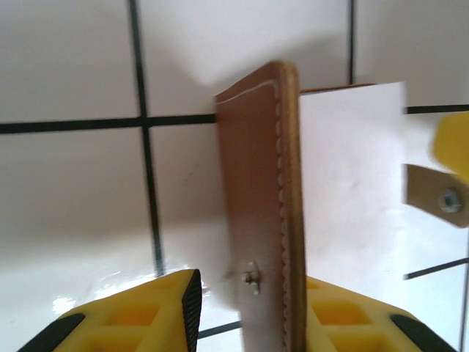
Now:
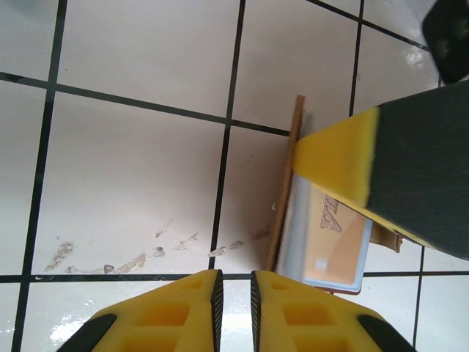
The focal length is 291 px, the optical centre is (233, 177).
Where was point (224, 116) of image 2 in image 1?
[138, 114]
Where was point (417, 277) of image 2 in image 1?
[464, 265]
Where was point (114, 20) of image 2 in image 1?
out of view
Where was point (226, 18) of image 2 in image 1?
out of view
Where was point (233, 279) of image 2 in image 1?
[202, 337]
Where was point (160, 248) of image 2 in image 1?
hidden
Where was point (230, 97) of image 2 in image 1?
[138, 80]
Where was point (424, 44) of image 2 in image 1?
out of view
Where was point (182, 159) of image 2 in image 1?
[80, 200]
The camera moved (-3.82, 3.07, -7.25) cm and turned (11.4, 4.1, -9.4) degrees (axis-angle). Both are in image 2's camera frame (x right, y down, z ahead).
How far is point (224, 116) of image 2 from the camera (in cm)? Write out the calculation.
Same point in image 1: (138, 114)
Lens distortion: small
Without the rotation = (138, 114) rotated by (-11.4, -4.1, 9.4) degrees = (124, 156)
Parallax in x = 124 − 224 = -100 px
Pixels from centre = 124 − 233 = -109 px
Depth = (focal length × move right − pixels from centre × move ahead) / parallax = (291 × (-3.82) − (-109) × (-7.25)) / (-100) = (-1111.62 − 790.25) / (-100) = -1901.87 / (-100) = 19.0 cm
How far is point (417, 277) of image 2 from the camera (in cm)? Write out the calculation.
Same point in image 1: (464, 265)
Lens distortion: small
Without the rotation = (464, 265) rotated by (-11.4, -4.1, 9.4) degrees = (429, 364)
Parallax in y = 364 − 277 = 87 px
Pixels from centre = 364 − 177 = 187 px
Depth = (focal length × move down − pixels from centre × move ahead) / parallax = (291 × 3.07 − 187 × (-7.25)) / 87 = (893.37 − (-1355.75)) / 87 = 2249.12 / 87 = 25.9 cm
